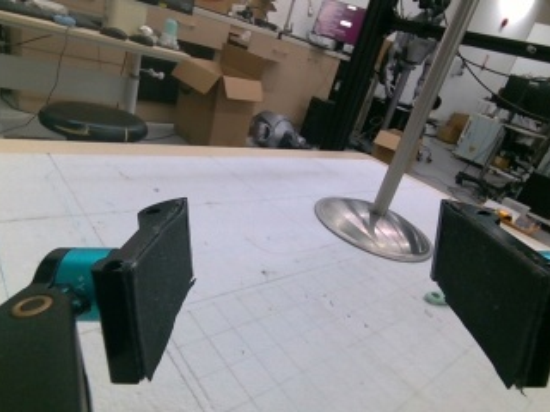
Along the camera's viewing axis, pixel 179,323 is 0.236 m out.
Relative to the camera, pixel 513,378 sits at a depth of 0.072 m.
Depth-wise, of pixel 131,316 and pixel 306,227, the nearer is pixel 131,316.
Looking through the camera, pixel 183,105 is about 2.550 m away.
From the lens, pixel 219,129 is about 2.369 m away.
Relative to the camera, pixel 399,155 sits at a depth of 0.414 m.
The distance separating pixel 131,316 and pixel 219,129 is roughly 2.379 m.
